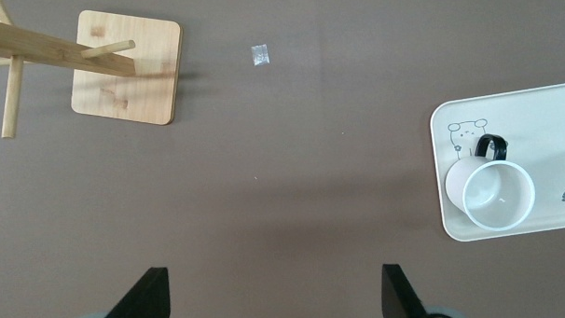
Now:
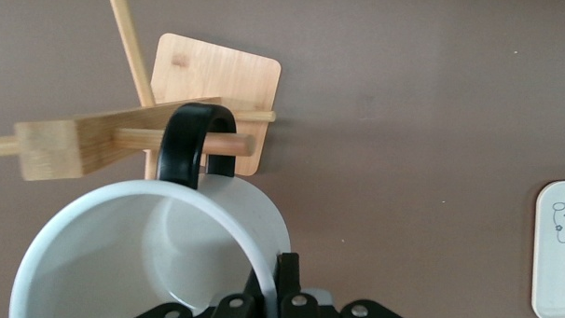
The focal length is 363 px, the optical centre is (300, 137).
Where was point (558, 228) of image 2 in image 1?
[457, 148]
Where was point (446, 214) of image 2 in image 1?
[346, 144]
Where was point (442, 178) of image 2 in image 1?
[338, 111]
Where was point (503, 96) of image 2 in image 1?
[383, 30]
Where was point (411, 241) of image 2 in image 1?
[318, 173]
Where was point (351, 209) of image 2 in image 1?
[258, 147]
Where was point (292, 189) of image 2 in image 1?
[204, 134]
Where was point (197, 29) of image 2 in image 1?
[110, 5]
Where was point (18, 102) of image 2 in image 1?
out of view
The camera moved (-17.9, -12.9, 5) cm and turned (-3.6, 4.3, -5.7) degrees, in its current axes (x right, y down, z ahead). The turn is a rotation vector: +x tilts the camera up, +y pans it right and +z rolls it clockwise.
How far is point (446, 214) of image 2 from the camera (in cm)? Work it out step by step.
In image 1: (346, 144)
Lens distortion: small
Corrected for the turn = (346, 144) rotated by (3.6, -4.3, 5.7) degrees = (319, 124)
Parallax in x = 319 - 446 = -127 px
Pixels from centre = 319 - 300 = 19 px
Depth = (focal length * move right - pixels from centre * move ahead) / parallax = (363 * (-17.9) - 19 * 5) / (-127) = (-6497.7 - 95) / (-127) = -6592.7 / (-127) = 51.9 cm
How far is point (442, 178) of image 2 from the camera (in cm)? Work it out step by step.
In image 1: (338, 111)
Lens distortion: small
Corrected for the turn = (338, 111) rotated by (3.6, -4.3, 5.7) degrees = (314, 91)
Parallax in x = 314 - 442 = -128 px
Pixels from centre = 314 - 300 = 14 px
Depth = (focal length * move right - pixels from centre * move ahead) / parallax = (363 * (-17.9) - 14 * 5) / (-128) = (-6497.7 - 70) / (-128) = -6567.7 / (-128) = 51.3 cm
